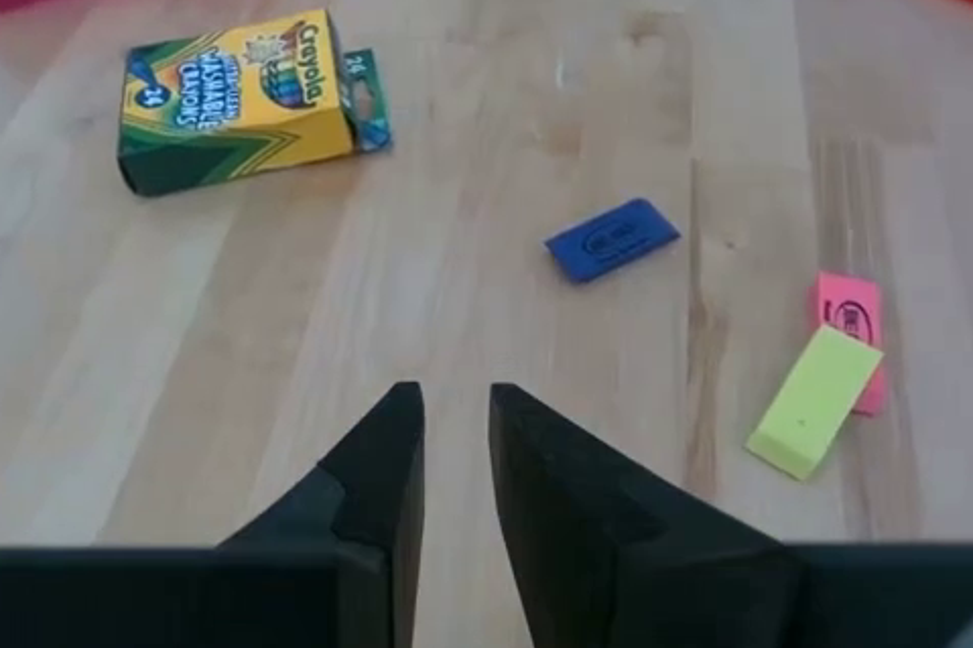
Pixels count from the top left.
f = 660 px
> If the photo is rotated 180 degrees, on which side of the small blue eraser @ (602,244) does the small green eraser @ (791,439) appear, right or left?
left
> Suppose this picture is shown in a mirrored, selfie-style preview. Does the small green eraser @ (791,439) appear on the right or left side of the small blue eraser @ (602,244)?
left
